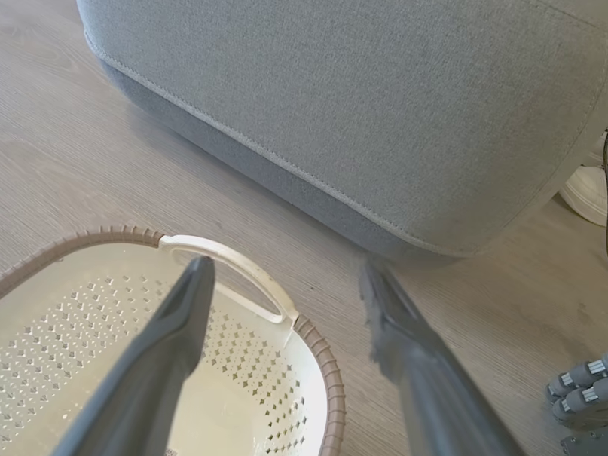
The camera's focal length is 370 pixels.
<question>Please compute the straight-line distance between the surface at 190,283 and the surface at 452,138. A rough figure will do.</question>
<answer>11 in.</answer>
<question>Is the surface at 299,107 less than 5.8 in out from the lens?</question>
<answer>No.</answer>
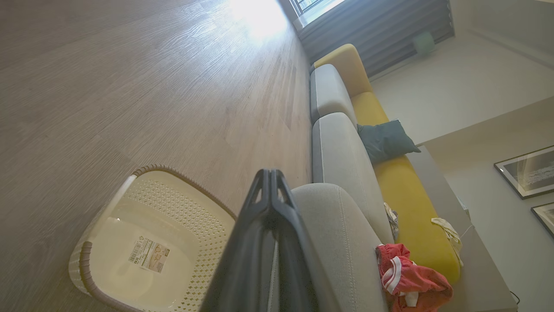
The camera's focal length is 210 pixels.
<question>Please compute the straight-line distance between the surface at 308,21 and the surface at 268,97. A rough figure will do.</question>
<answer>97 in.</answer>
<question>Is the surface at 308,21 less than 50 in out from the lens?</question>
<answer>No.</answer>
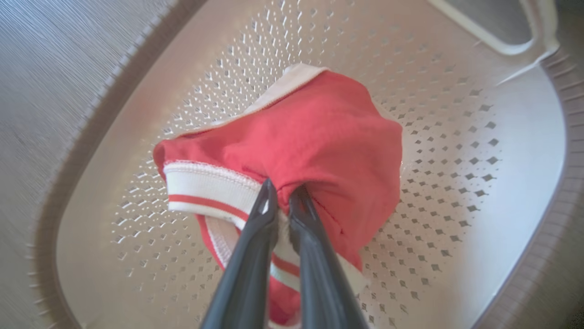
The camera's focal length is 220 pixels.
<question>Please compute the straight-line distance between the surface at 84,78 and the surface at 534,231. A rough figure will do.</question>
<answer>17 in.</answer>
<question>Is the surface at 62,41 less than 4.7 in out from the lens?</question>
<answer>No.</answer>
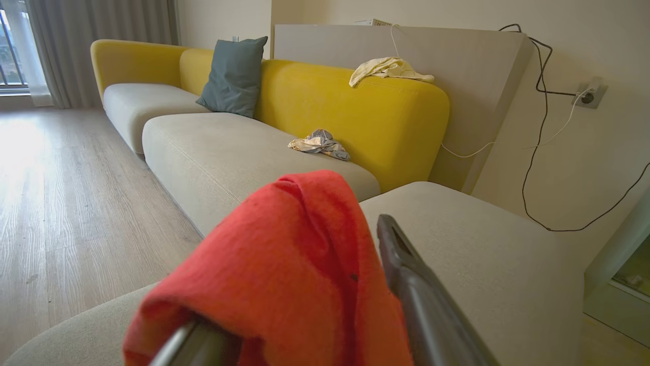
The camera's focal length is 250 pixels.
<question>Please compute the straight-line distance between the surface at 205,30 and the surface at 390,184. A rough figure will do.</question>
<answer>95 in.</answer>
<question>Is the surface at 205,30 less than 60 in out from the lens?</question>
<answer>No.</answer>
